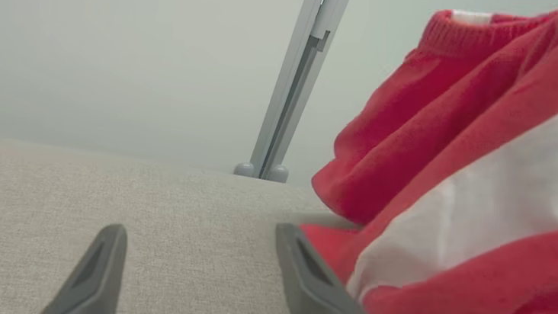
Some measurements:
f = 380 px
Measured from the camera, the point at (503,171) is 0.15 meters away.
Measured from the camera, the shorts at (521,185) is 0.15 meters away.
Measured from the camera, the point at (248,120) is 0.70 meters away.
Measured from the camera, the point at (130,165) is 0.36 meters away.
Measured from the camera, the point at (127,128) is 0.64 meters away.
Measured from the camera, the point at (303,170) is 0.80 meters away.
